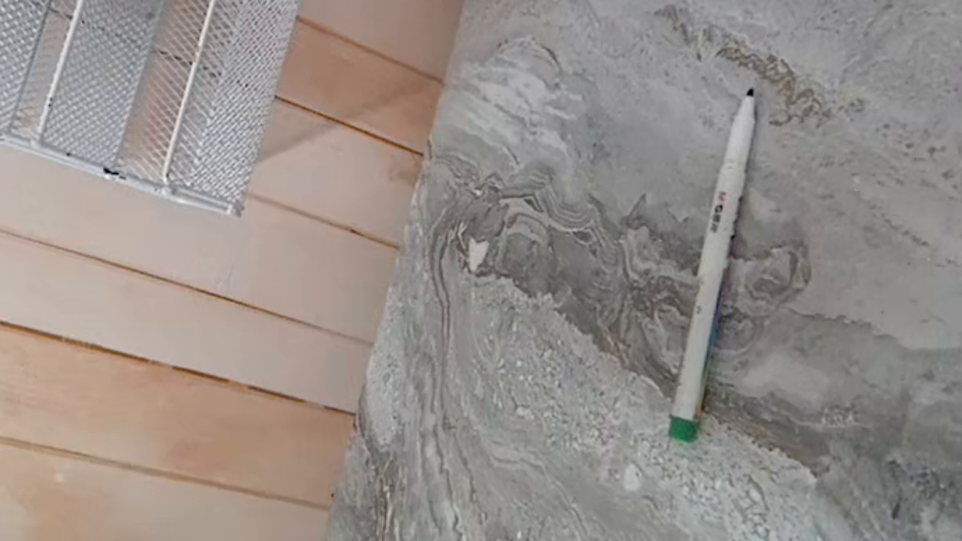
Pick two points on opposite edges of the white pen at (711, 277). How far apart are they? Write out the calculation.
Actual span ≈ 13.2 cm
Edge pixels: (680, 440), (747, 91)
Span in the image = √((747 − 680)² + (440 − 91)²) = 355 px
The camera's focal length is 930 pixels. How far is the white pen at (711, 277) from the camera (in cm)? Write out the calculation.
Depth = focal length × actual span / span in the image = 930 × 13.2 / 355 = 34.6 cm
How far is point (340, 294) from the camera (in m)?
0.679
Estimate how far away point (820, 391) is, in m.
0.312
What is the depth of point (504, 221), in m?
0.520
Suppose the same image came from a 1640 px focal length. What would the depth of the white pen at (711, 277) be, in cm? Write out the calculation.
Depth = focal length × actual span / span in the image = 1640 × 13.2 / 355 = 61.0 cm
